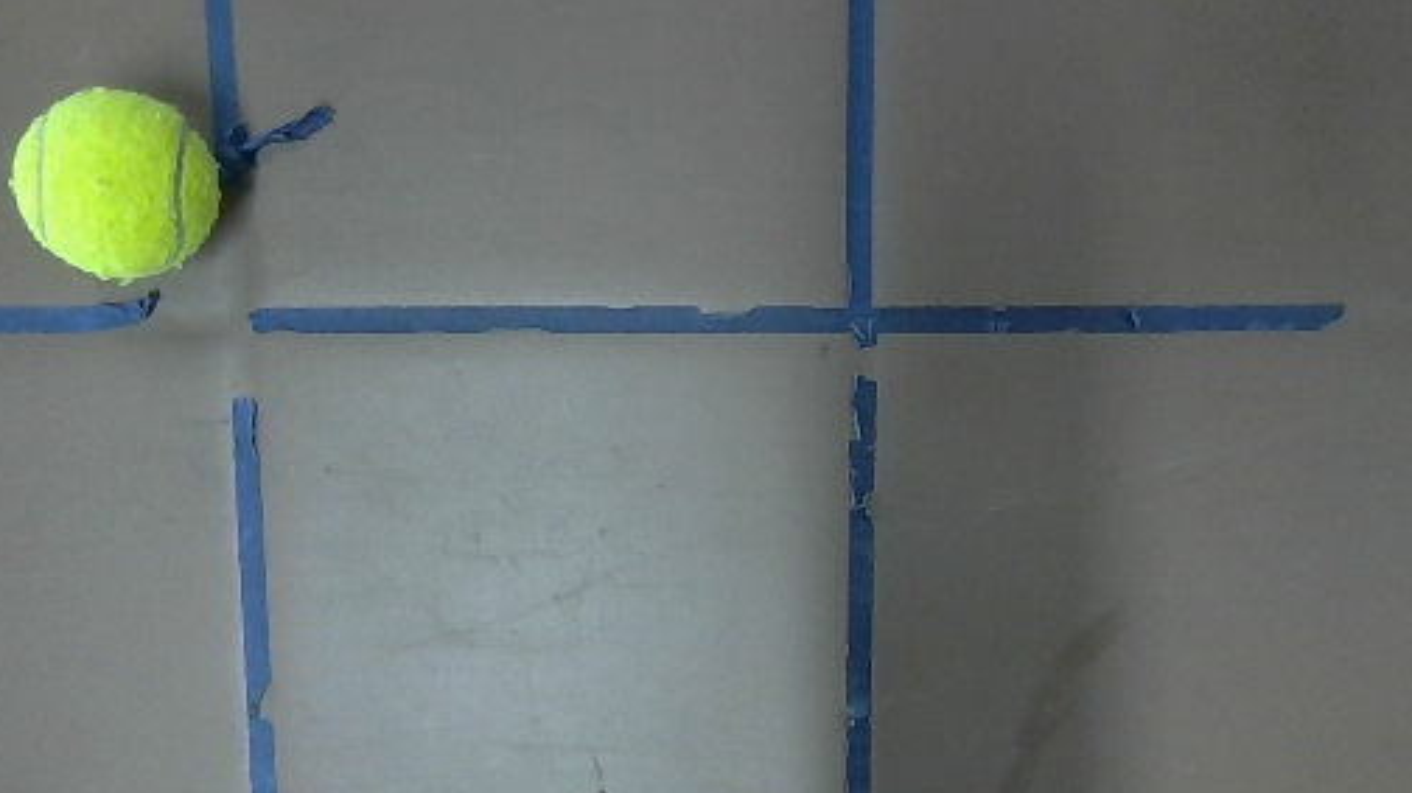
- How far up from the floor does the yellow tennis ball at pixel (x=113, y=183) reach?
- 60 mm
